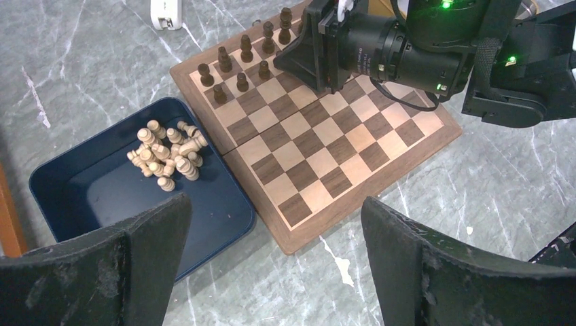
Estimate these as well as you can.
The dark blue tray @ (92, 190): left or right of the hand?
Answer: left
Where's the board @ (316, 149) relative to the claw, left or right?
Answer: right
Tell me the gap between the fingertips and the dark pawn @ (206, 79).
Answer: 28.0 cm
Advance the TCP 30 cm along its approach direction: would it remain short of the board @ (316, 149)?
Answer: no
Give me the range from the camera to the dark blue tray @ (92, 190).
Answer: 36.3 cm
